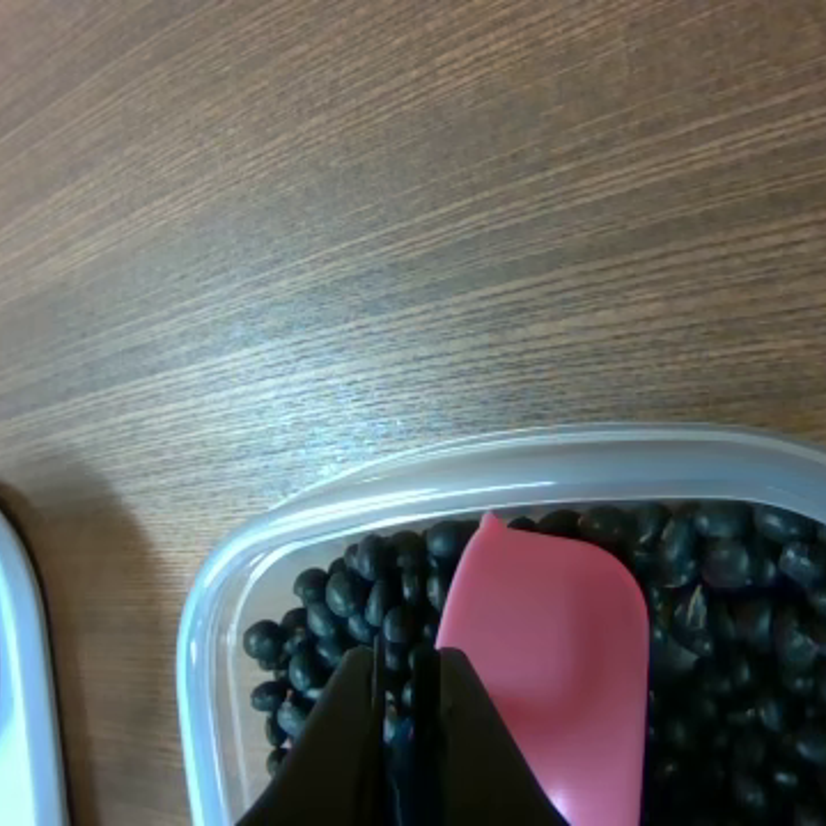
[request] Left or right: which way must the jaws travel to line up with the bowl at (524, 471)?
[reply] right
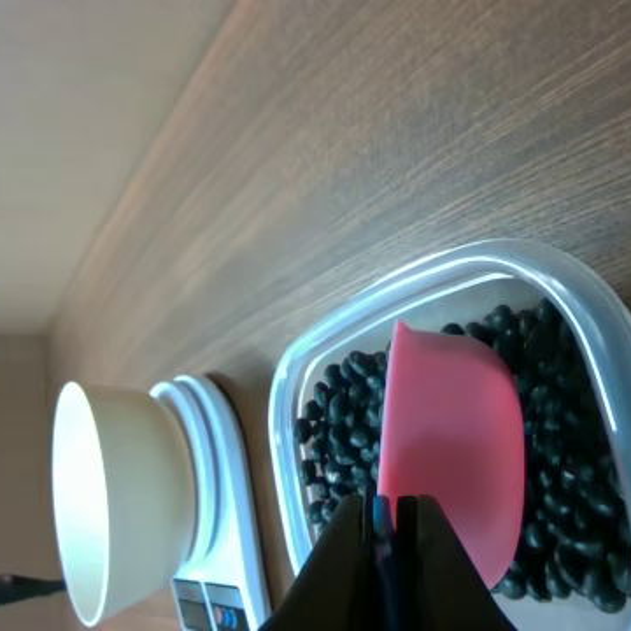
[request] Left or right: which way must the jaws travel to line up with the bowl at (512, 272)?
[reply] right
